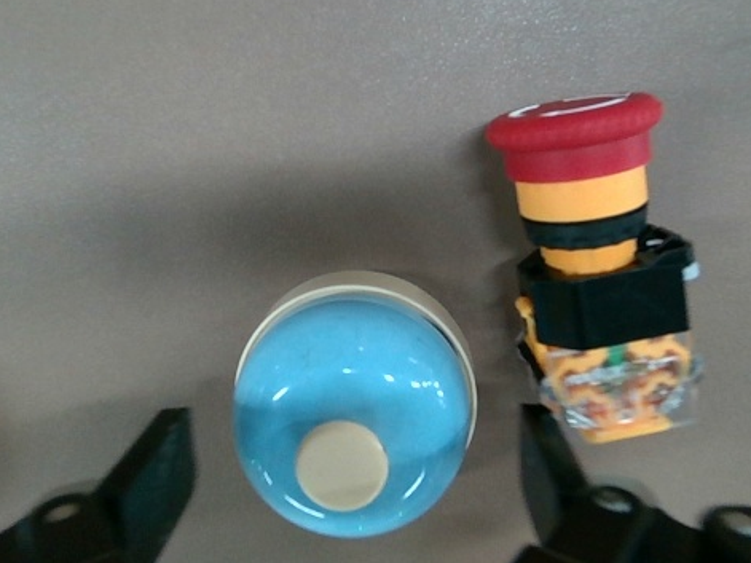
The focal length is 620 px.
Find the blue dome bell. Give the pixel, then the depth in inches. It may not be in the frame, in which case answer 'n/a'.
(356, 402), 5 in

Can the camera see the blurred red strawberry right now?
Nope.

